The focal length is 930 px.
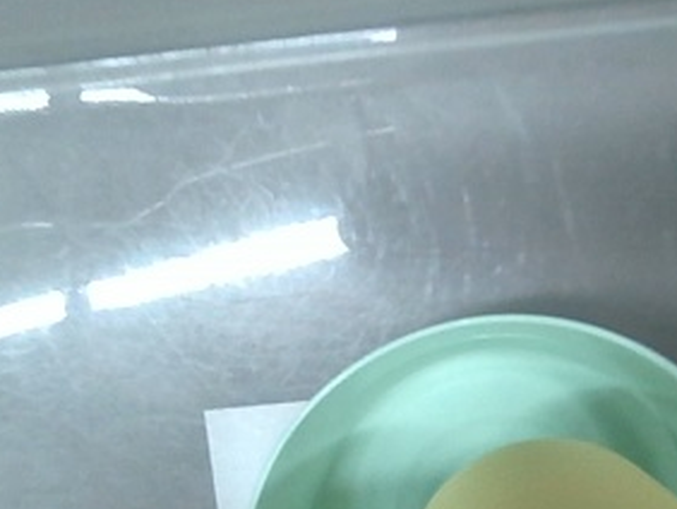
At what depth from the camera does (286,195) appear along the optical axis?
9.63 inches

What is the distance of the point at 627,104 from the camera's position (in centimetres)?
23.1

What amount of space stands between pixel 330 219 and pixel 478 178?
0.039 m

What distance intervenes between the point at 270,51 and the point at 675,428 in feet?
0.453

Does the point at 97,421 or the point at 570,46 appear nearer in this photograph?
the point at 570,46

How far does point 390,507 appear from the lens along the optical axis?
0.786 ft

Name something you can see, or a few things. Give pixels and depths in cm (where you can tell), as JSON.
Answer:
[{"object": "white label", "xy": [248, 464]}, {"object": "bowl", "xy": [399, 476], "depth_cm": 23.9}]

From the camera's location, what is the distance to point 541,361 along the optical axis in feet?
0.755

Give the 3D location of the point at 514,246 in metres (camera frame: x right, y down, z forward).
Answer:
(0.045, -0.002, 0.236)

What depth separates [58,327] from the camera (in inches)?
10.03

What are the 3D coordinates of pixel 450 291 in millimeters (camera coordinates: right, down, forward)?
(29, 10, 239)

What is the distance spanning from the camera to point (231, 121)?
0.807 ft

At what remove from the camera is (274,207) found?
245mm

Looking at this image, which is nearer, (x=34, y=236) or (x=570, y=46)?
(x=570, y=46)

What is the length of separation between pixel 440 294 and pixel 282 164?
2.05 inches

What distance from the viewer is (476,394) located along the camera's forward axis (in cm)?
23.5
